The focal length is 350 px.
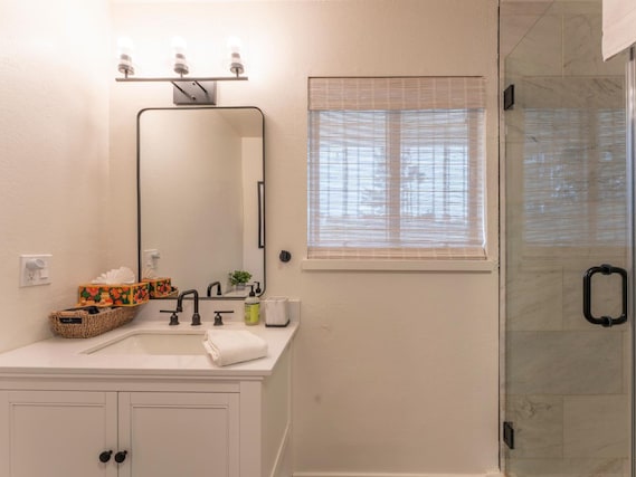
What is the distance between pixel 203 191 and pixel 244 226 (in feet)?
0.85

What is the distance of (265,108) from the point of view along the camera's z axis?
1.73 m

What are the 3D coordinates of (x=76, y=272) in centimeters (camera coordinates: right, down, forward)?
(-106, 15, 155)

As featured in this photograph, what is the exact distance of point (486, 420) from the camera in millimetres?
1699

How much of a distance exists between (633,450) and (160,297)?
207 centimetres

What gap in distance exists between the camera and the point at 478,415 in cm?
170

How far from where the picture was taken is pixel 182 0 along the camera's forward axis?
1737 mm

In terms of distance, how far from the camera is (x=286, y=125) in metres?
1.73

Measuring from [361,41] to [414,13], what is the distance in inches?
11.3

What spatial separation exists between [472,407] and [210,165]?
5.67 ft

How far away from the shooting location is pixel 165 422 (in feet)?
3.51

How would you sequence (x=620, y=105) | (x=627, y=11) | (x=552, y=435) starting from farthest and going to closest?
(x=552, y=435), (x=620, y=105), (x=627, y=11)

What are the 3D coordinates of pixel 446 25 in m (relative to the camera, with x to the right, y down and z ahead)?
(0.62, -1.04, 1.70)

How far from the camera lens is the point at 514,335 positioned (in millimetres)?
1663

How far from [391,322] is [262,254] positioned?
72 centimetres

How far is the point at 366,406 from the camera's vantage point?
172 centimetres

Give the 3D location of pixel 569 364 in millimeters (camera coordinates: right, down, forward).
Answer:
(1078, 541, 1498)

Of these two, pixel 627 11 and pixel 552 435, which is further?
pixel 552 435

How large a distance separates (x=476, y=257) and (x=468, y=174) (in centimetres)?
40

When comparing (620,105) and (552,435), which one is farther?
(552,435)

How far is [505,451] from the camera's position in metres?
1.68

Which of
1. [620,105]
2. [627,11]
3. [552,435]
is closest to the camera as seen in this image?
[627,11]

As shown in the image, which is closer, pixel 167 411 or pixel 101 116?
pixel 167 411
